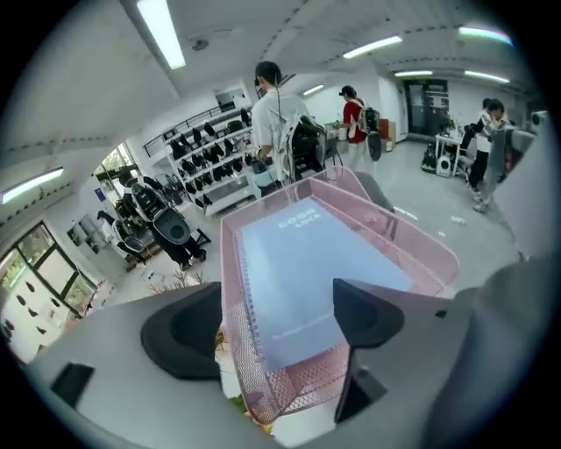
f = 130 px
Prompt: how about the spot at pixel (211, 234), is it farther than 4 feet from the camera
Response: Yes

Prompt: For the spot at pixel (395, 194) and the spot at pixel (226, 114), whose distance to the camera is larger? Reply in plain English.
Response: Probably the spot at pixel (226, 114).

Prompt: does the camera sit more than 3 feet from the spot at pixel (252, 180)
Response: Yes

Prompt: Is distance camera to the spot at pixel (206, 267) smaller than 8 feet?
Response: Yes

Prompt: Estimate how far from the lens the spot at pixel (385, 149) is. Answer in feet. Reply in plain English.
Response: The depth is 10.8 feet.

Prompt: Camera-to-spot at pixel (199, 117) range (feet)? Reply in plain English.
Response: 19.5 feet, roughly.

